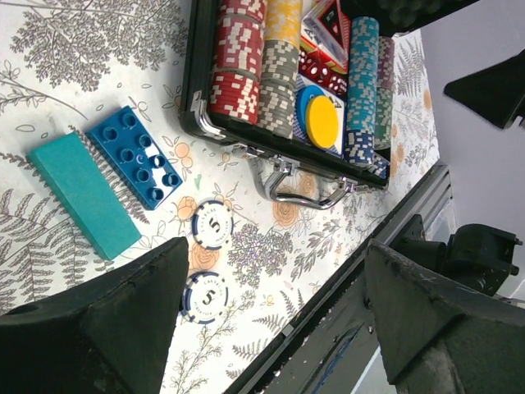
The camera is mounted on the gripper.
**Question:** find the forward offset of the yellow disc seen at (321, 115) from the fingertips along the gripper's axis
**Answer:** Around 0.20 meters

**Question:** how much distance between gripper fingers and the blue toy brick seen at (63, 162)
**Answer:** Around 0.13 meters

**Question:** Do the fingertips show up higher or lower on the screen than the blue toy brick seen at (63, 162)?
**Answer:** Lower

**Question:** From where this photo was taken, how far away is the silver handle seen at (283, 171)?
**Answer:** Around 0.31 meters

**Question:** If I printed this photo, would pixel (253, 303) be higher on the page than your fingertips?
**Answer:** No

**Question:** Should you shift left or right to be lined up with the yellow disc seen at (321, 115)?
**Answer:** Right

